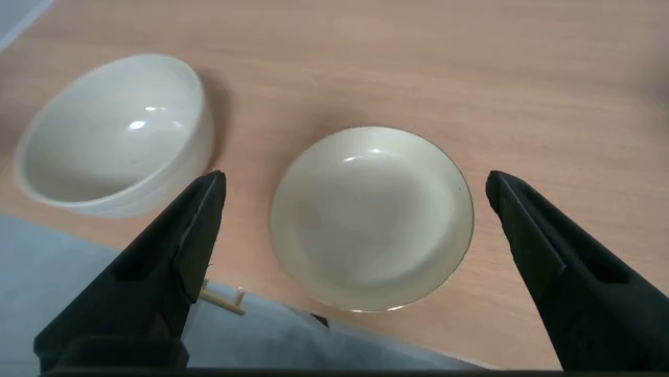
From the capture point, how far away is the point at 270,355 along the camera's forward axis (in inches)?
35.22

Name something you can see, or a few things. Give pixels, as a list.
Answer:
- bowl [110, 136]
- dish [372, 219]

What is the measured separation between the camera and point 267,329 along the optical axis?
3.041 ft

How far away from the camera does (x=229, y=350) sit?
916mm
